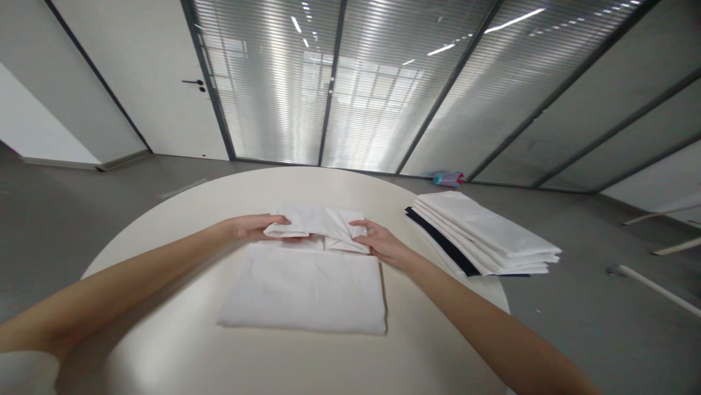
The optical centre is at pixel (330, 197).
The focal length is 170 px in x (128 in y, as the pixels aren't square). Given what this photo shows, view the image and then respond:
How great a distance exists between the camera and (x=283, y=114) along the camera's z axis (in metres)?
3.671

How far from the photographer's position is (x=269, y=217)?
1.102 feet

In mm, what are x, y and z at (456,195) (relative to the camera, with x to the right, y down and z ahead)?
(323, -8, 443)

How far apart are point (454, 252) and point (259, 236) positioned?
408mm

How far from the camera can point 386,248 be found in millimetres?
318

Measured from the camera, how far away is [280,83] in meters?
3.038

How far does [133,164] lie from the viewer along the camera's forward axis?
180.2cm

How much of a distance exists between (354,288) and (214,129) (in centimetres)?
236.8

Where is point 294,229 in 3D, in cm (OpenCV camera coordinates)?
(-6.9, 8.3, 33.7)

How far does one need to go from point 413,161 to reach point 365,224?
95.10 inches

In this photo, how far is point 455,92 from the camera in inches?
114.89

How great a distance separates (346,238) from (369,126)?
7.233 m

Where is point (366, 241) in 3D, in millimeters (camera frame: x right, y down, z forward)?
(73, 116, 345)

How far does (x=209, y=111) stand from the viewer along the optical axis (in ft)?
5.674

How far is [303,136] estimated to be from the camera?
14.958ft

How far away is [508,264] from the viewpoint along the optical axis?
290 mm
